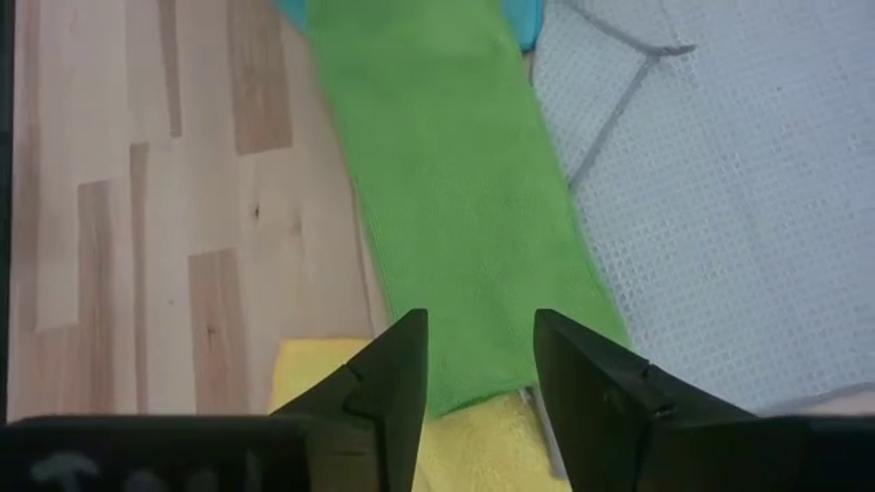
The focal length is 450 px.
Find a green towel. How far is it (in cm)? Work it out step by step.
Pixel: (481, 257)
Endpoints: (363, 215), (550, 144)
Apparent span = √((550 − 363)² + (215 − 144)²) = 200 px
Real span ≈ 14.1 cm
Depth = focal length × real span ÷ apparent span = 450 × 14.1 ÷ 200 = 31.7 cm
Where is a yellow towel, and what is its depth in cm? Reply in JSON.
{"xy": [481, 444], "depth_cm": 28.9}
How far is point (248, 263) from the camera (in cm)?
33.1
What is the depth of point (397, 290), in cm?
30.2
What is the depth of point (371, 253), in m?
0.327
